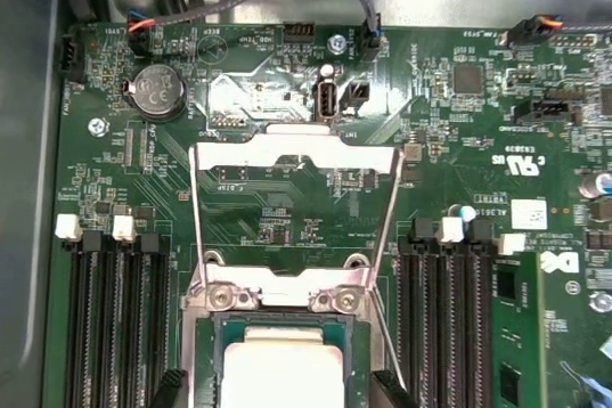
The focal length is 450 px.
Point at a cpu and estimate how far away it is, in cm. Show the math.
Position in the image: (280, 388)
Opposite edges: (221, 394), (343, 394)
Apparent size = 343 − 221 = 122 px
True size ≈ 4.4 cm
Distance from the camera = focal length × true size ÷ apparent size = 450 × 4.4 ÷ 122 = 16.2 cm
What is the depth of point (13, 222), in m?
0.154
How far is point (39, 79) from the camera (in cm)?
17.0
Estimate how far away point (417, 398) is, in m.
0.164
